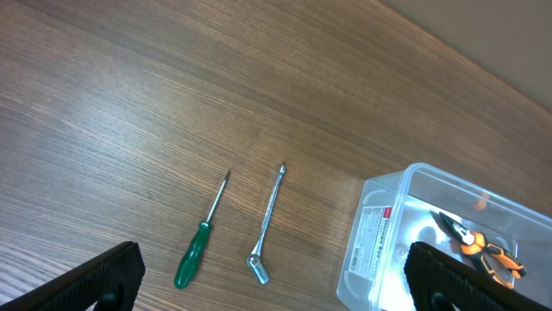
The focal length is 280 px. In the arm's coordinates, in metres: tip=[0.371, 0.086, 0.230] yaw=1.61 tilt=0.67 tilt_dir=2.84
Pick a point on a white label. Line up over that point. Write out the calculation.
White label: at (376, 214)
Spot straight below the gripper: (221, 217)
Gap right in the picture ≈ 0.168 m
Gap up in the picture ≈ 0.005 m
Picture right, in the arm's axes = (cos(yaw), sin(yaw)) = (cos(1.61), sin(1.61)) = (-0.039, 0.999)
Picture up, in the arm's axes = (-sin(yaw), cos(yaw)) = (-0.999, -0.039)
Move = gap right × picture right + gap up × picture up = 0.168 × (-0.039, 0.999) + 0.005 × (-0.999, -0.039) = (-0.012, 0.168) m
New position = tip + move = (0.371, 0.086) + (-0.012, 0.168) = (0.359, 0.254) m
Length of the move = √((-0.012)² + 0.168²) = 0.168 m
Lined up to begin with (within 0.02 m)? 0.168 ≥ 0.02, so no
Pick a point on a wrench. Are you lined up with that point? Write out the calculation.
Wrench: at (254, 259)
Spot straight below the gripper: (221, 217)
Gap right in the picture ≈ 0.038 m
Gap up in the picture ≈ -0.048 m
Picture right, in the arm's axes = (cos(yaw), sin(yaw)) = (cos(1.61), sin(1.61)) = (-0.039, 0.999)
Picture up, in the arm's axes = (-sin(yaw), cos(yaw)) = (-0.999, -0.039)
Move = gap right × picture right + gap up × picture up = 0.038 × (-0.039, 0.999) + (-0.048) × (-0.999, -0.039) = (0.046, 0.040) m
New position = tip + move = (0.371, 0.086) + (0.046, 0.040) = (0.417, 0.126) m
Length of the move = √(0.046² + 0.040²) = 0.061 m
Lined up (within 0.02 m)? 0.061 ≥ 0.02, so no
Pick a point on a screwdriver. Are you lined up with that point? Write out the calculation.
Screwdriver: at (188, 264)
Spot straight below the gripper: (221, 217)
Gap right in the picture ≈ -0.035 m
Gap up in the picture ≈ -0.051 m
Picture right, in the arm's axes = (cos(yaw), sin(yaw)) = (cos(1.61), sin(1.61)) = (-0.039, 0.999)
Picture up, in the arm's axes = (-sin(yaw), cos(yaw)) = (-0.999, -0.039)
Move = gap right × picture right + gap up × picture up = -0.035 × (-0.039, 0.999) + (-0.051) × (-0.999, -0.039) = (0.052, -0.033) m
New position = tip + move = (0.371, 0.086) + (0.052, -0.033) = (0.423, 0.053) m
Length of the move = √(0.052² + (-0.033)²) = 0.062 m
Lined up (within 0.02 m)? 0.062 ≥ 0.02, so no
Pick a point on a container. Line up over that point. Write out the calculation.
Container: at (373, 290)
Spot straight below the gripper: (221, 217)
Gap right in the picture ≈ 0.140 m
Gap up in the picture ≈ -0.066 m
Picture right, in the arm's axes = (cos(yaw), sin(yaw)) = (cos(1.61), sin(1.61)) = (-0.039, 0.999)
Picture up, in the arm's axes = (-sin(yaw), cos(yaw)) = (-0.999, -0.039)
Move = gap right × picture right + gap up × picture up = 0.140 × (-0.039, 0.999) + (-0.066) × (-0.999, -0.039) = (0.060, 0.142) m
New position = tip + move = (0.371, 0.086) + (0.060, 0.142) = (0.431, 0.228) m
Length of the move = √(0.060² + 0.142²) = 0.154 m
Lined up to begin with (within 0.02 m)? 0.154 ≥ 0.02, so no
